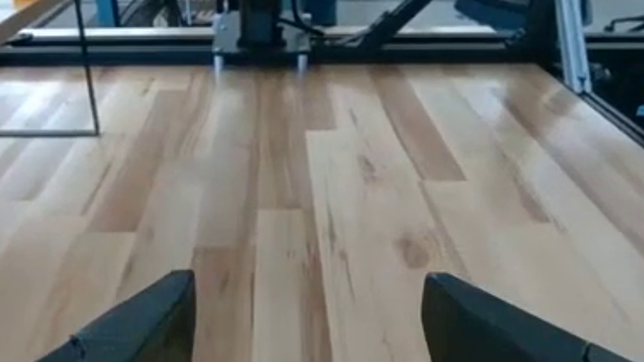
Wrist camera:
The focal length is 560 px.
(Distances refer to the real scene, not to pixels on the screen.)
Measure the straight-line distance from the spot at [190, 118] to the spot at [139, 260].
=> 9.4 inches.
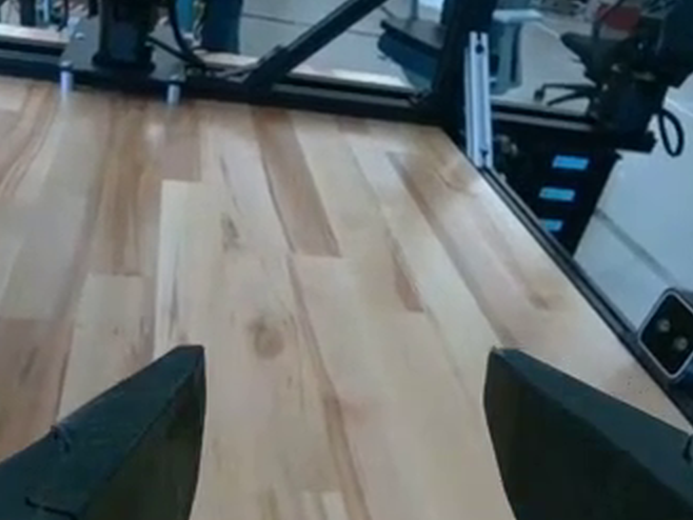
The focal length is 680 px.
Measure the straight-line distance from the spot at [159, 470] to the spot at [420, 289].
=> 16.3 inches.
